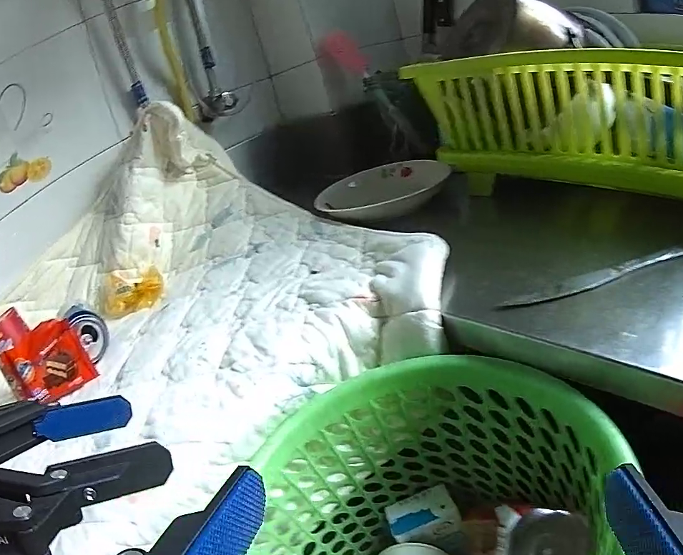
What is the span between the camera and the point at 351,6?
0.739 m

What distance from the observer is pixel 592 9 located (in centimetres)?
47.4

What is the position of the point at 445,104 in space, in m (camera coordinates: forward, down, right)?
(0.486, -0.208, 0.113)

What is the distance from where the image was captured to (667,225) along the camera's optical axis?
0.350 meters

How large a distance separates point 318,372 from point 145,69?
655 millimetres

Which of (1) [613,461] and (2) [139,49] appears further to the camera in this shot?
(2) [139,49]

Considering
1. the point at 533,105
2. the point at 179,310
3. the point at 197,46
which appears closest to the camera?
the point at 533,105

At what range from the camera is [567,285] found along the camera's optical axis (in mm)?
318

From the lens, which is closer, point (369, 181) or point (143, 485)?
point (143, 485)

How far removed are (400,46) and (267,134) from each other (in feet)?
1.070

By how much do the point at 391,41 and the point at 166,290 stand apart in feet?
2.117

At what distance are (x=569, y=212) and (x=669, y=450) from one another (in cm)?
27.4

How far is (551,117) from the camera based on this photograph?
39.6 centimetres

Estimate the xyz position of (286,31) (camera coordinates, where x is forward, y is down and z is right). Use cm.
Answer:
(73.6, -46.3, -12.4)

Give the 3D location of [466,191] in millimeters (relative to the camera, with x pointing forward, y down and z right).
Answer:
(552, -116, 158)

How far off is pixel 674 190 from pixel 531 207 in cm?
16.6

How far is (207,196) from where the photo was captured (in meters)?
0.670

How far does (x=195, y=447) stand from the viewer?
29.1 cm

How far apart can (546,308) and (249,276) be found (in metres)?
0.331

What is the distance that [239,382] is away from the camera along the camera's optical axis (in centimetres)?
33.2

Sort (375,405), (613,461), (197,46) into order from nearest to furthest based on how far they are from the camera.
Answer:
(613,461) → (375,405) → (197,46)

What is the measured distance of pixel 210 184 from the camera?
0.675 m

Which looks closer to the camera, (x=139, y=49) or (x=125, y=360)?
(x=125, y=360)
